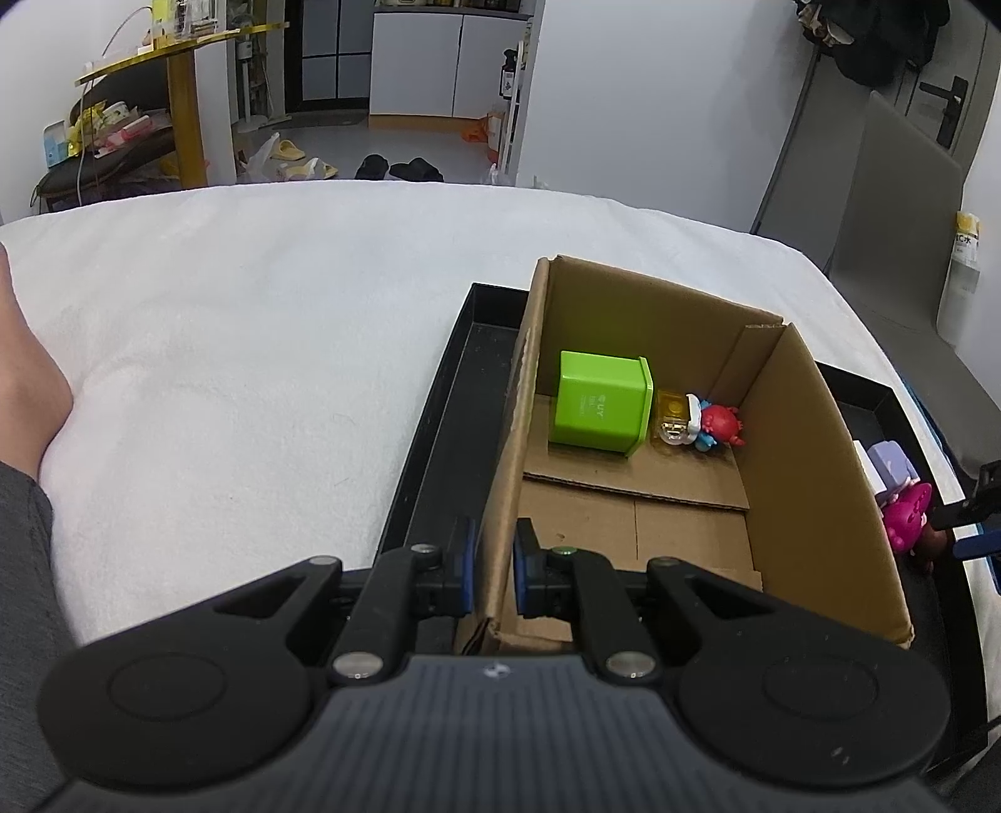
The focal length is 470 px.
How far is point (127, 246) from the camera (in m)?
0.421
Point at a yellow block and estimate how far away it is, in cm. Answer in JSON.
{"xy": [670, 421], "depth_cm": 26.2}
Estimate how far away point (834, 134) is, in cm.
93.7
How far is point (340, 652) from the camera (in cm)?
6.0
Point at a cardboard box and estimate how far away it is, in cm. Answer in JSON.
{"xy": [807, 476], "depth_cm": 19.1}
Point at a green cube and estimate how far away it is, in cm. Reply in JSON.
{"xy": [598, 410], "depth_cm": 23.3}
